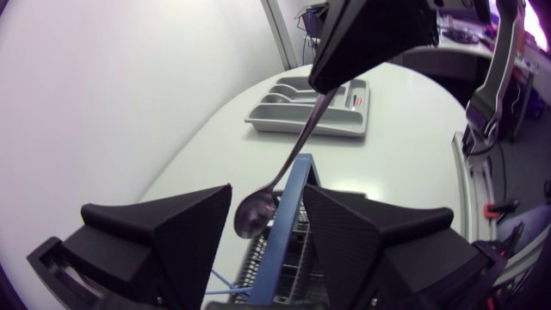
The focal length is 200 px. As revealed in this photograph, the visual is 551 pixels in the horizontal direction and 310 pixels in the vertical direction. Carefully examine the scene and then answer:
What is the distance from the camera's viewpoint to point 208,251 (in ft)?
0.230

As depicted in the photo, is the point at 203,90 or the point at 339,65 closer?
the point at 339,65

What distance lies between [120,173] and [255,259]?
1.838 feet

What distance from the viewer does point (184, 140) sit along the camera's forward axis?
2.455 feet

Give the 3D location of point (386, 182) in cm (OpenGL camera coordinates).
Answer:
(25.0, -8.9, -35.0)

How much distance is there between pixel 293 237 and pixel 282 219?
124 millimetres

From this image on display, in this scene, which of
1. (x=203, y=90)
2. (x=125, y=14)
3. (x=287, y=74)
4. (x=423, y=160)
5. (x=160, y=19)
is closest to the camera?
(x=423, y=160)

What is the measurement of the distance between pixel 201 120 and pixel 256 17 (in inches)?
29.61

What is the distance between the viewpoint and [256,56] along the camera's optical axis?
42.75 inches

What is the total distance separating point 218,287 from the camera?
0.964ft

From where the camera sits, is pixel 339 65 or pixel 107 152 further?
pixel 107 152

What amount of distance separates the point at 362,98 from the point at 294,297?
588 millimetres

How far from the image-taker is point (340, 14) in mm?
90

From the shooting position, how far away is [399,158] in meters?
0.377

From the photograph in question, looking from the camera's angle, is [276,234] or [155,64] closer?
[276,234]

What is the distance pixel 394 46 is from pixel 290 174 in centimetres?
14.2

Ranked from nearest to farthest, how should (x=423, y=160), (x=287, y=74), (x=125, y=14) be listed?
(x=423, y=160), (x=125, y=14), (x=287, y=74)

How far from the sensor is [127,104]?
1.734 feet

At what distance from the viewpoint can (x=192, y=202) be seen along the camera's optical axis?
0.211 feet

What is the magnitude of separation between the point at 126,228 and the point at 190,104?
0.790 metres

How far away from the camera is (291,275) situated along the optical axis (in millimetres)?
219

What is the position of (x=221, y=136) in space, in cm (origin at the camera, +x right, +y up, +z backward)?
(-16.3, 1.4, -68.3)

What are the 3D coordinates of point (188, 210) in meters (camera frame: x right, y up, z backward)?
(-0.026, -0.023, -0.058)
